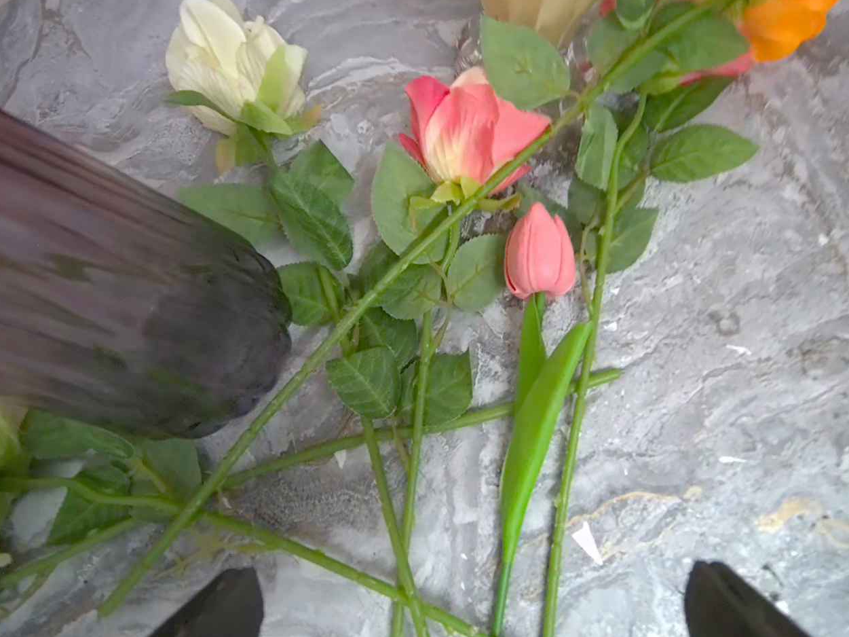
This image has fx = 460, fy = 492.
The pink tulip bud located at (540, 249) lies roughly 15.4 cm from the fingertips.
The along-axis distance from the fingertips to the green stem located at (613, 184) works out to 18.9 cm.
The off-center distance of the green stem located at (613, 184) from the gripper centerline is 7.6 cm right.
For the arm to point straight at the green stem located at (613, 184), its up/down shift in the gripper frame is 3.9 cm up.
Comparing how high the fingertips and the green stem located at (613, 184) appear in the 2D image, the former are lower.
